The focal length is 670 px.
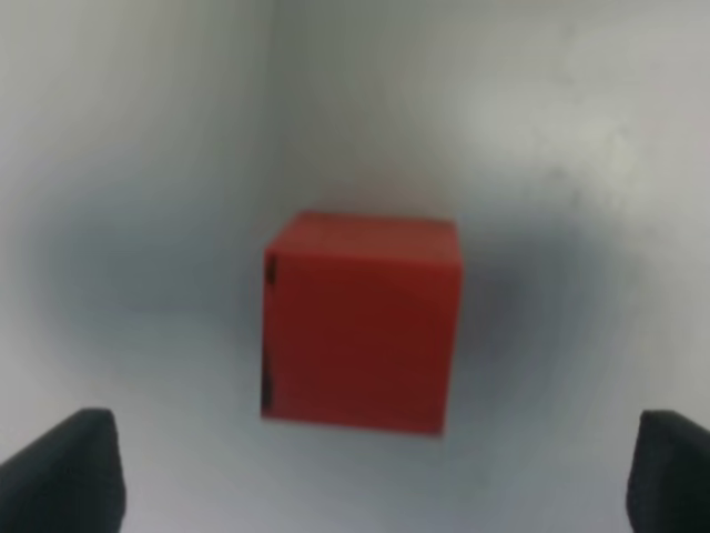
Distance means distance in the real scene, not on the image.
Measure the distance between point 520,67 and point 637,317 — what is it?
7.4 centimetres

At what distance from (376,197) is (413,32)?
42 millimetres

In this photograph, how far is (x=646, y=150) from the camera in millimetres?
167

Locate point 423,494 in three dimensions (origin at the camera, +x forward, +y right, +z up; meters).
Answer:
(0.211, 0.022, -0.072)

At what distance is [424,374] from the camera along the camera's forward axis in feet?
0.47

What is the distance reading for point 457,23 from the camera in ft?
0.53

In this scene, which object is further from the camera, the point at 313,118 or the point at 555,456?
the point at 555,456

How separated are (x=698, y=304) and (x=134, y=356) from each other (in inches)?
6.35

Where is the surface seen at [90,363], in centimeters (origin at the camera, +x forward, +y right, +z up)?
(21.1, -8.2, -3.1)

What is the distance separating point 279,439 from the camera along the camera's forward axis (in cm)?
21.1

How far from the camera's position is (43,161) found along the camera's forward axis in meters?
0.19

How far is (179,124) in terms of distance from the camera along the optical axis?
182mm

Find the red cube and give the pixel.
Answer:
[361, 322]

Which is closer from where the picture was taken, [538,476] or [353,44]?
[353,44]

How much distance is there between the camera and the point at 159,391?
211mm

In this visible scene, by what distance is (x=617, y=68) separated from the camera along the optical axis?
161mm

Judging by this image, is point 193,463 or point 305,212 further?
point 193,463

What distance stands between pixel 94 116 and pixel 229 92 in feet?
0.13
